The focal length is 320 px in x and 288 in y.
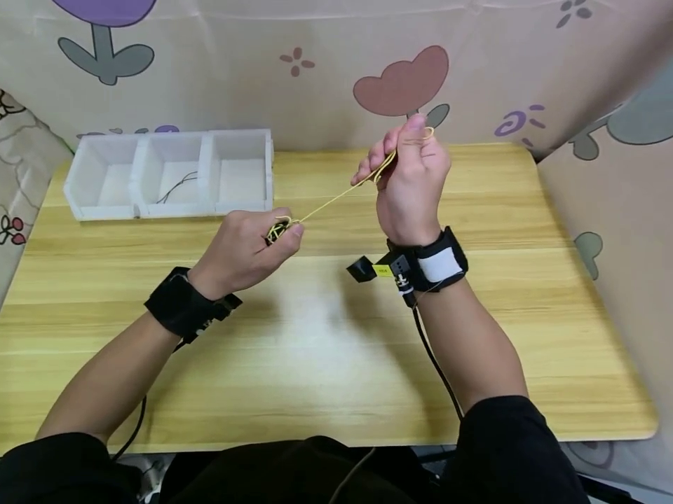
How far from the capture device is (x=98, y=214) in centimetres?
52.4

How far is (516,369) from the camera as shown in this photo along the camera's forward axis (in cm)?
36.7

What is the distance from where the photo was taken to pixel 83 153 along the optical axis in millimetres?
537

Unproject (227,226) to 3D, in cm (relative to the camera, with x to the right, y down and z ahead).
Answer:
(-10.6, -2.7, 30.1)

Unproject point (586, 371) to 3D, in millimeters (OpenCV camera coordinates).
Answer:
(352, 189, 513)

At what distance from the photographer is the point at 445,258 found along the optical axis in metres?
0.32

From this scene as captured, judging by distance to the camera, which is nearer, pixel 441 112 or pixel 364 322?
pixel 364 322

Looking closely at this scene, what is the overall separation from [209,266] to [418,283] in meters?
0.21

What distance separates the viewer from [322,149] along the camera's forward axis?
68.8 cm

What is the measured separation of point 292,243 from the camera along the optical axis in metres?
0.30

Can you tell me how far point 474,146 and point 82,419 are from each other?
80.1 centimetres

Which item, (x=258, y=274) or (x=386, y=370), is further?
(x=386, y=370)

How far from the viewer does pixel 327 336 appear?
511 millimetres

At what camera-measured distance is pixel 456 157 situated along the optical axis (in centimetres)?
69.3

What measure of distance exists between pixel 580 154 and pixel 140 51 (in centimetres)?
69.8

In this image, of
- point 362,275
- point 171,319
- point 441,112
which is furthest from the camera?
point 441,112

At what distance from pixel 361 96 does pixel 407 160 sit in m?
0.31

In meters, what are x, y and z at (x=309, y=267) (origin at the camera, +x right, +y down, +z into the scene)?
(-0.047, 0.031, 0.559)

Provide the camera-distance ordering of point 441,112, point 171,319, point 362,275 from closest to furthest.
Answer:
point 171,319
point 362,275
point 441,112

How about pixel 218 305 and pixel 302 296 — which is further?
pixel 302 296

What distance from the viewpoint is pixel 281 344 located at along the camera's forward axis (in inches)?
19.63

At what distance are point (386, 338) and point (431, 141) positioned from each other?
1.097 ft

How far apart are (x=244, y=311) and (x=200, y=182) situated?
26.2cm
